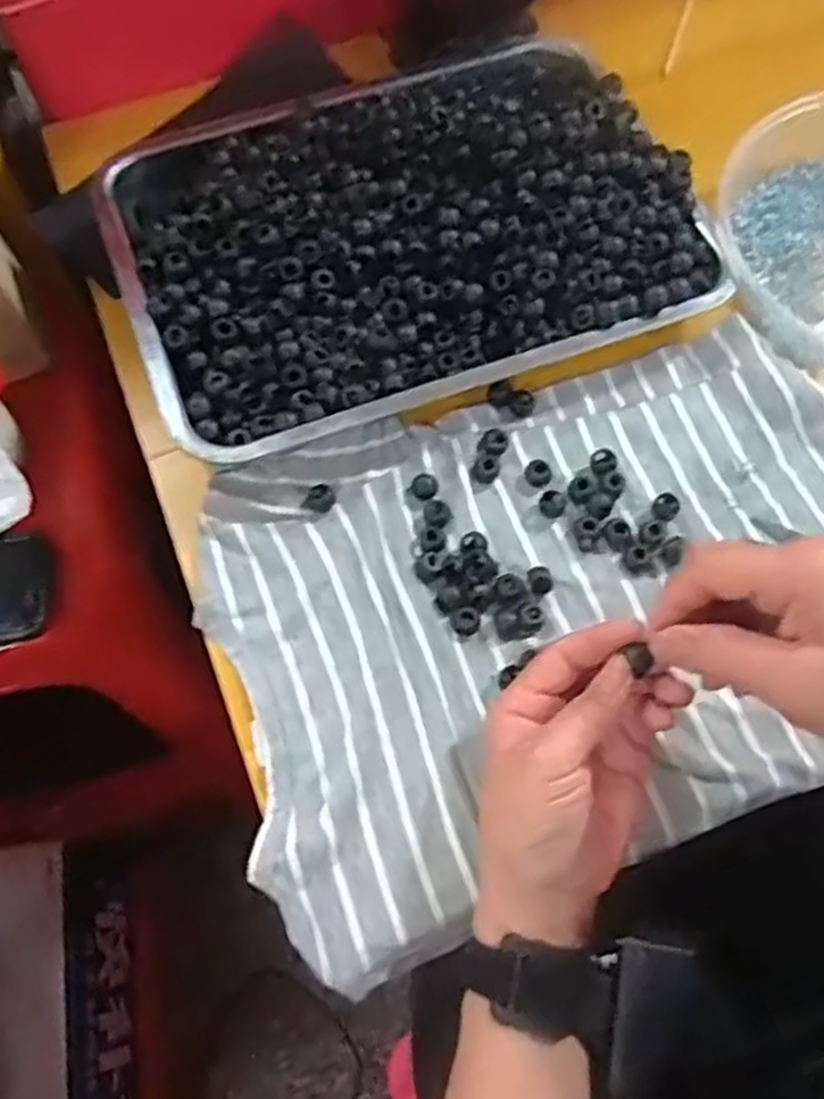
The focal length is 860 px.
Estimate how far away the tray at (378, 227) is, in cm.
52.7
